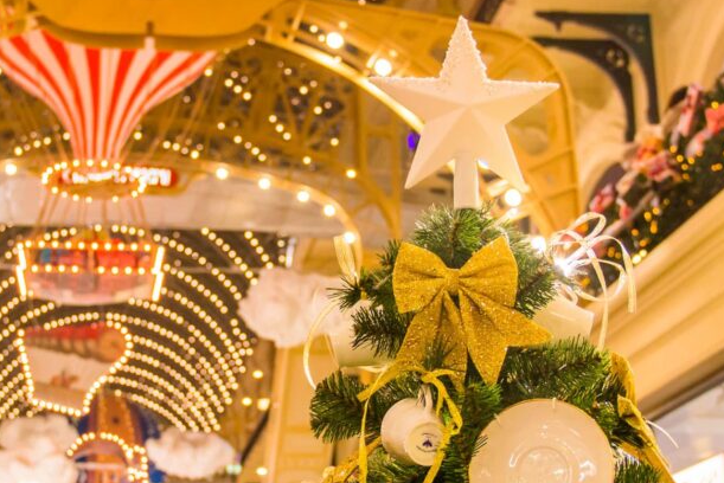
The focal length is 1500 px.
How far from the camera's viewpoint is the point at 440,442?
218 cm

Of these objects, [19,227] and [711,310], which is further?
[19,227]

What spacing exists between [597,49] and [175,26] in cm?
320

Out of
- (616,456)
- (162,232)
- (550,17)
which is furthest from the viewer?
(162,232)

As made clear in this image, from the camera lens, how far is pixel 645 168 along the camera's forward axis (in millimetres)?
8879

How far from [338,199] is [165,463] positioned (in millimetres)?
10046

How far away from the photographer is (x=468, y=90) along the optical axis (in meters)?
2.78

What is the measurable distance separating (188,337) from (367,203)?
14.1m

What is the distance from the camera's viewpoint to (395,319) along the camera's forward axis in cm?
240

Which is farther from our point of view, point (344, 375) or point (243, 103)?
point (243, 103)

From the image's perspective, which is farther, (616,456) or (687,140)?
(687,140)

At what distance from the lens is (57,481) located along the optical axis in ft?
71.9

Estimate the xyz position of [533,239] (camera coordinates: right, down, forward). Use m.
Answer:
(0.31, 0.00, 2.73)

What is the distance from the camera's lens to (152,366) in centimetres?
2980

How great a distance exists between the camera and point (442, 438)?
217 centimetres

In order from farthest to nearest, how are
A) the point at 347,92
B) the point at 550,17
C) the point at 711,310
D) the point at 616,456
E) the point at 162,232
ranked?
the point at 162,232 → the point at 347,92 → the point at 550,17 → the point at 711,310 → the point at 616,456

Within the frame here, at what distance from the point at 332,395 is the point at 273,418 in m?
20.3

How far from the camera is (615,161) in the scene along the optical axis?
1071 centimetres

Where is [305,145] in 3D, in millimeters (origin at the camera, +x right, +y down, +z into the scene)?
(-493, -835, 12956)

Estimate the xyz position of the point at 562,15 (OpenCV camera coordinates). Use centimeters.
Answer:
(128, -144, 969)

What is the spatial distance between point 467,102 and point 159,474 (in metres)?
26.6

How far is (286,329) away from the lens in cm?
1541

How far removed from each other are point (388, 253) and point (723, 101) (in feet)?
19.8
